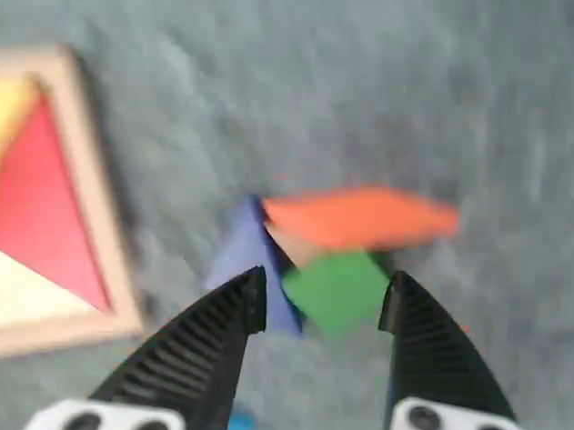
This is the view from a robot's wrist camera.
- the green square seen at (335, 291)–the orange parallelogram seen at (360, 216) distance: 32 mm
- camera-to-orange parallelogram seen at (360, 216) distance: 159 mm
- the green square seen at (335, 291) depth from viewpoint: 167 mm
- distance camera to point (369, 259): 162 mm
